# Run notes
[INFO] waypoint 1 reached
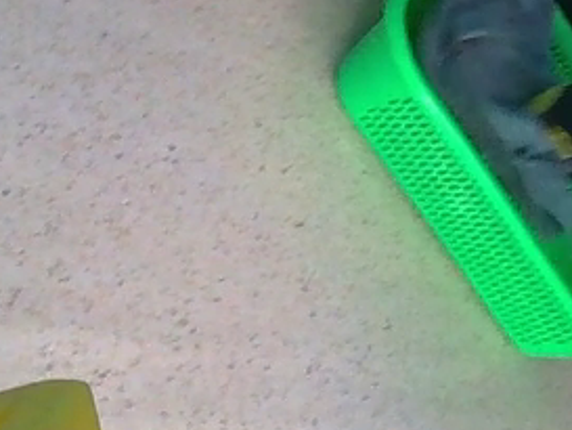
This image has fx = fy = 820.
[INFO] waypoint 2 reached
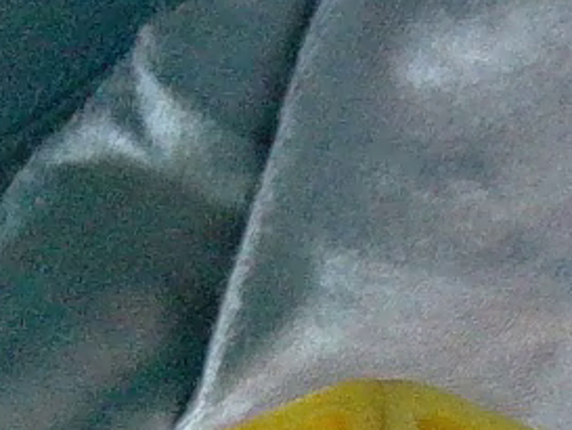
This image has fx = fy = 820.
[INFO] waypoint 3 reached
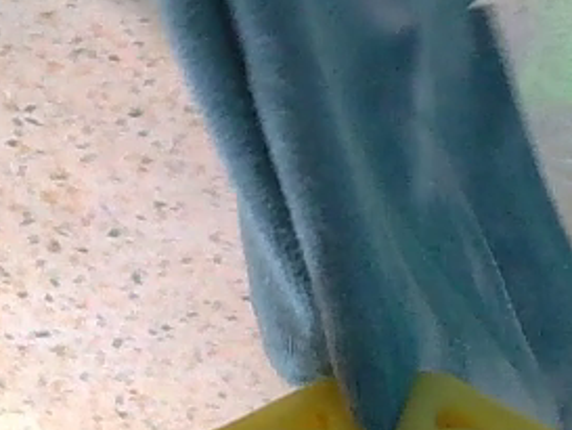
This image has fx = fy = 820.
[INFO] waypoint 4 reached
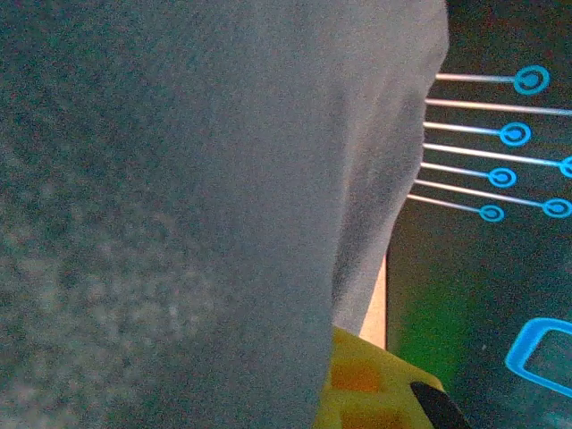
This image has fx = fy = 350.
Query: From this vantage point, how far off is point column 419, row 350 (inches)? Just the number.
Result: 19.1
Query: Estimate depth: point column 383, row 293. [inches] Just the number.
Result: 16.6
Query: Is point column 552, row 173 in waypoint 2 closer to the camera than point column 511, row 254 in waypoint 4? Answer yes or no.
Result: yes
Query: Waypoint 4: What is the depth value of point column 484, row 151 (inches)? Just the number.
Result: 9.7
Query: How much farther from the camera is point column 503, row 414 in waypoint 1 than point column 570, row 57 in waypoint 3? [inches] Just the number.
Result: 6.6
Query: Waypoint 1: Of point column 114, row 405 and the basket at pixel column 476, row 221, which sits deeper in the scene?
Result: basket at pixel column 476, row 221
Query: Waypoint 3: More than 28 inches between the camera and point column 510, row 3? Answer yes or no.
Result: no
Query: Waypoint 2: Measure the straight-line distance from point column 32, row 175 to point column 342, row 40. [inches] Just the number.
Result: 1.7
